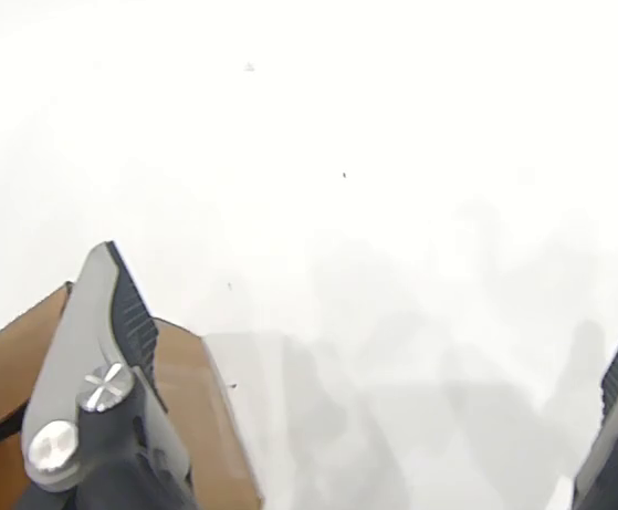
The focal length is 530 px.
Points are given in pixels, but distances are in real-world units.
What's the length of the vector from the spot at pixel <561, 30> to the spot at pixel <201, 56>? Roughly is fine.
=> I'd say 0.22 m.
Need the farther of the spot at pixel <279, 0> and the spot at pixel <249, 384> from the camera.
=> The spot at pixel <279, 0> is further away.
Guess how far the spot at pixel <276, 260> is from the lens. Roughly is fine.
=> Roughly 0.26 m from the viewpoint.
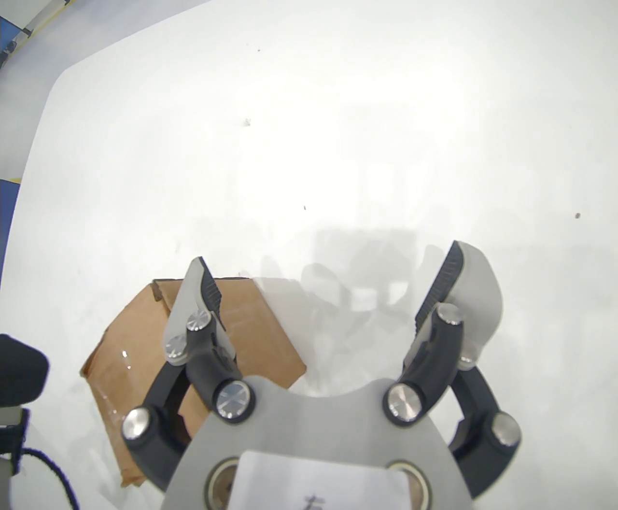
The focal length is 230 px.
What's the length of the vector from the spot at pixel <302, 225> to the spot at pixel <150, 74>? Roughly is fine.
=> I'd say 0.31 m.
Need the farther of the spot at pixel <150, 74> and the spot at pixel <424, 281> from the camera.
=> The spot at pixel <150, 74> is further away.
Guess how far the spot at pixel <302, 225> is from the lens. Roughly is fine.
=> Roughly 0.18 m from the viewpoint.
